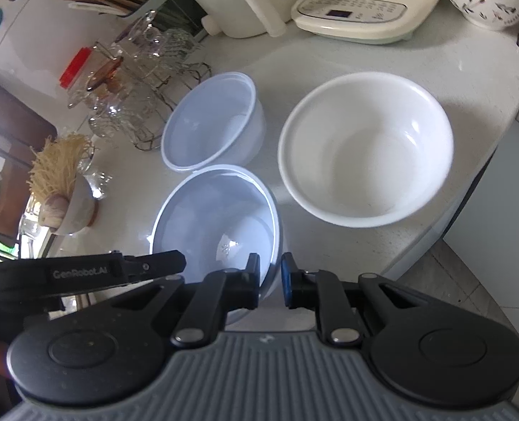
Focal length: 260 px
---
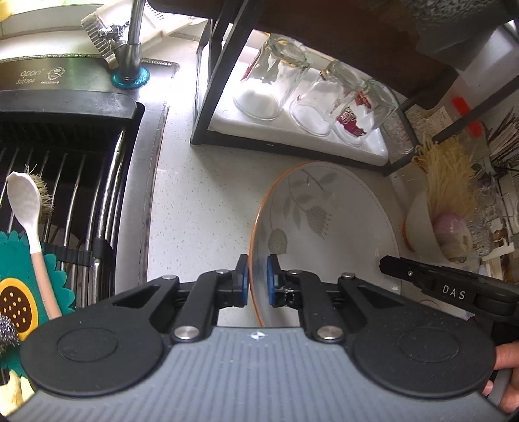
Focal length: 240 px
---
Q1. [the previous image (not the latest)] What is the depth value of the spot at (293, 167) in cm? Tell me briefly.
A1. 18.1 cm or so.

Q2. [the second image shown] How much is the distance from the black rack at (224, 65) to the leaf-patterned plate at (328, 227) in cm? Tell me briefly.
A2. About 16.0 cm, straight-line.

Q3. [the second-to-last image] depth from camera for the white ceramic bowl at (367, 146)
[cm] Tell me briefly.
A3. It's roughly 20.2 cm from the lens.

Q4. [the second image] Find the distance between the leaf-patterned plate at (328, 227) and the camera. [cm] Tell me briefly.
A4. Estimated at 21.6 cm.

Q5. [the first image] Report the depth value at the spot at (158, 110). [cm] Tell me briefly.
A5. Roughly 30.8 cm from the viewpoint.

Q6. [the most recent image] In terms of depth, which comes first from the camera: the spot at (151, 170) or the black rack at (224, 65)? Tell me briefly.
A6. The black rack at (224, 65), by the look of it.

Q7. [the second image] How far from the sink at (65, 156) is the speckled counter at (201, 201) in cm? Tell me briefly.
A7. The distance is about 19.6 cm.

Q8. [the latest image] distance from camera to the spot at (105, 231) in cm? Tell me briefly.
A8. Around 17.2 cm.

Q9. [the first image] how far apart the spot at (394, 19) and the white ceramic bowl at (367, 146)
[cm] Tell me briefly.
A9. It's about 14.4 cm.

